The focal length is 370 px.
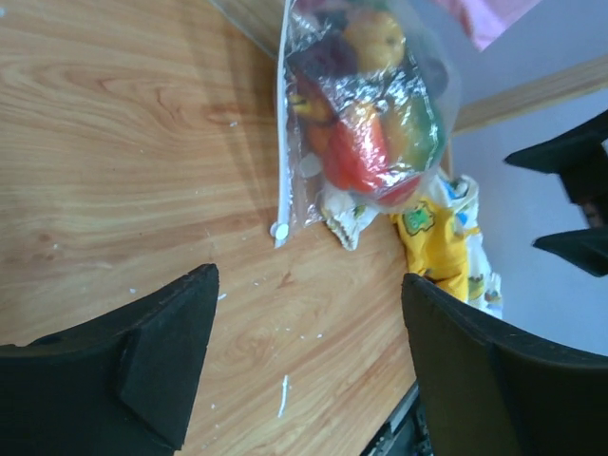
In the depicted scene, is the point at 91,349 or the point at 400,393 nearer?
the point at 91,349

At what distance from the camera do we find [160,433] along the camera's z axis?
9.5 cm

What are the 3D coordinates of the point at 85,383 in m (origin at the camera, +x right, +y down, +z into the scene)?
(-0.039, 0.026, 0.063)

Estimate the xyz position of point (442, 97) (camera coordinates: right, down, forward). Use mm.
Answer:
(128, -130, 357)

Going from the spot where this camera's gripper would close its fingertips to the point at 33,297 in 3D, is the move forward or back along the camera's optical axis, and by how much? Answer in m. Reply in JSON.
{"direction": "forward", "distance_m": 0.047}

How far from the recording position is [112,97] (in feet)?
0.81

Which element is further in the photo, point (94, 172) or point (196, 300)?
point (94, 172)

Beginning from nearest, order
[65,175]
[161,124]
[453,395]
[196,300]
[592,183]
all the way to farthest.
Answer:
[453,395] < [196,300] < [65,175] < [161,124] < [592,183]

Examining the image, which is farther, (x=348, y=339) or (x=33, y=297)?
(x=348, y=339)

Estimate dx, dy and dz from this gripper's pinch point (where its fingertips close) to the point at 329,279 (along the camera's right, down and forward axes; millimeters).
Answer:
(22, 34, 252)

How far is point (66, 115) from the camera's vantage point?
0.22m

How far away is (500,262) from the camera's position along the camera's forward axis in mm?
773

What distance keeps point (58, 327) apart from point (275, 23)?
1.016 ft

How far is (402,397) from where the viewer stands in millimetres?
481

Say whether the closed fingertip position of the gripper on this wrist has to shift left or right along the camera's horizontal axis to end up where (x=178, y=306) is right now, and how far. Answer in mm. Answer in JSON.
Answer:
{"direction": "left", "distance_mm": 37}

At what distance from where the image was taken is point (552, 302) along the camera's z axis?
0.73 metres

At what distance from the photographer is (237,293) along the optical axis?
301 millimetres

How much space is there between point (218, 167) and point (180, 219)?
2.36 inches

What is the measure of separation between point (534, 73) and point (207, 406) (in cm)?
76.6

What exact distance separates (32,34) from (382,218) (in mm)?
415

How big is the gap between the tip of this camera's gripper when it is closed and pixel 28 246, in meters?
0.16

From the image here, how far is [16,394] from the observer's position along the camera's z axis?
5.2 centimetres

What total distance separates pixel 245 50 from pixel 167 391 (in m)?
0.34

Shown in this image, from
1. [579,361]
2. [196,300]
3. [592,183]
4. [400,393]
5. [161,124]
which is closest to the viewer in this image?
[579,361]

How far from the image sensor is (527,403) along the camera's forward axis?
6.2 centimetres

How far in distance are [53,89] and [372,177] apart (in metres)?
0.24

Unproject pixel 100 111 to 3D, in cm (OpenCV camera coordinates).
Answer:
(-13.7, -7.8, 24.0)
